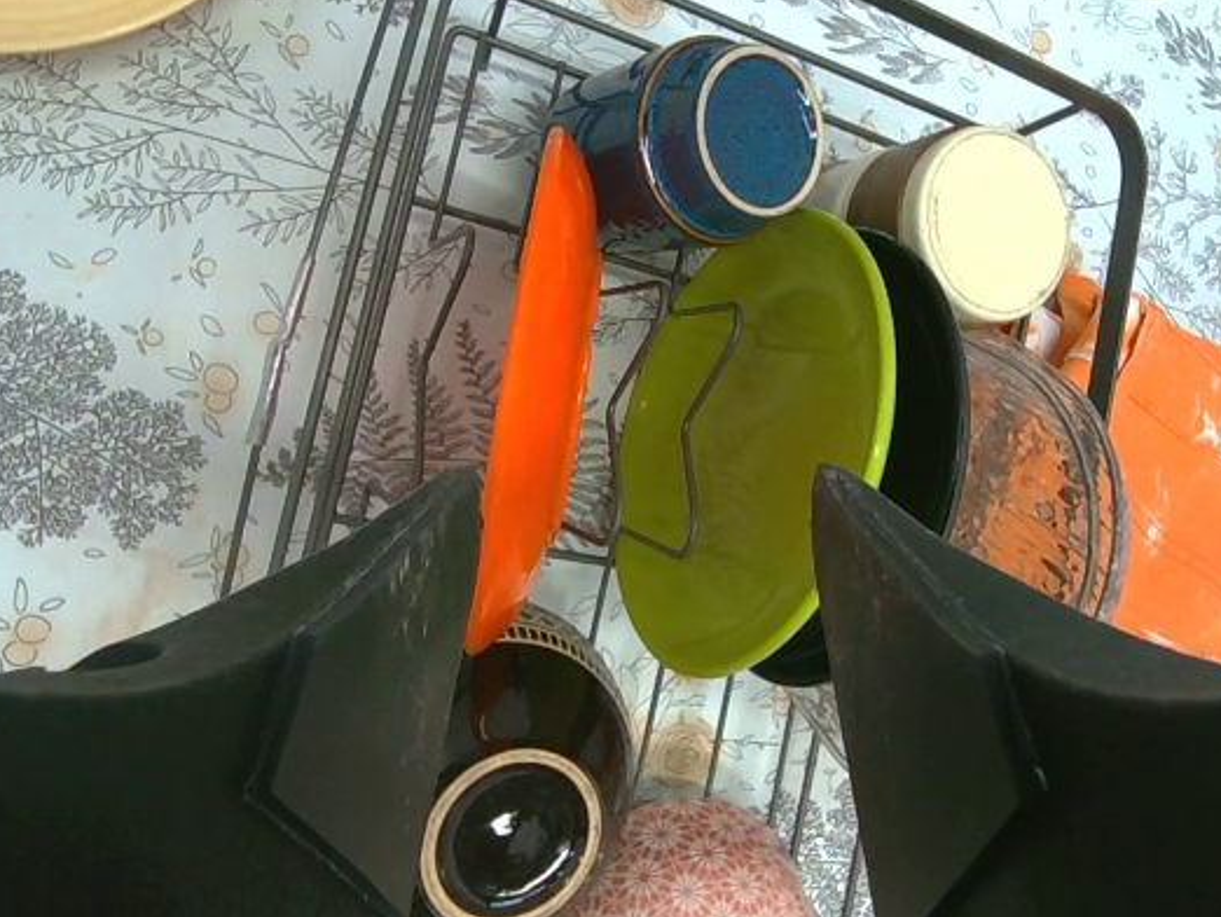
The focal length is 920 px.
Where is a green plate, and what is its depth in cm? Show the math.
Pixel: (801, 396)
Opposite edges: (650, 647), (853, 234)
Apparent size = √((853 - 650)² + (647 - 234)²) = 460 px
True size ≈ 14.2 cm
Depth = focal length × true size / apparent size = 920 × 14.2 / 460 = 28.4 cm
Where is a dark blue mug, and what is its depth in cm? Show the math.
Pixel: (695, 136)
Opposite edges: (660, 50), (737, 240)
Apparent size = √((737 - 660)² + (240 - 50)²) = 205 px
True size ≈ 6.1 cm
Depth = focal length × true size / apparent size = 920 × 6.1 / 205 = 27.4 cm
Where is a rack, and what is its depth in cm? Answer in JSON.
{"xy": [478, 38], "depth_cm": 33.2}
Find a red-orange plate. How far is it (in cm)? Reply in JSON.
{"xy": [546, 373], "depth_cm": 21.6}
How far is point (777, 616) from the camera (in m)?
0.241
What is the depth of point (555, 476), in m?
0.234
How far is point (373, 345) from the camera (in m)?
0.326
